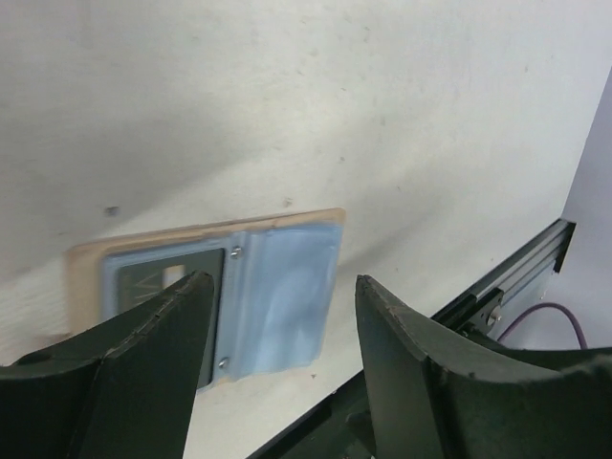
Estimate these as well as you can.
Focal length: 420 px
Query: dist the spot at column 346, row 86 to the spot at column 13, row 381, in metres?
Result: Approximately 0.211 m.
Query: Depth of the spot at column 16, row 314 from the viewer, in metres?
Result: Approximately 0.157 m.
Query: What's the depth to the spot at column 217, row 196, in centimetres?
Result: Approximately 19.8 cm.
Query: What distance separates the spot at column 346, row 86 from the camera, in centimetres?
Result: Approximately 22.6 cm.
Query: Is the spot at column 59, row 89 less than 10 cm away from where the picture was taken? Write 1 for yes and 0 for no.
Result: 0
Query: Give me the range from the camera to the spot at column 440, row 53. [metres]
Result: Approximately 0.268 m.
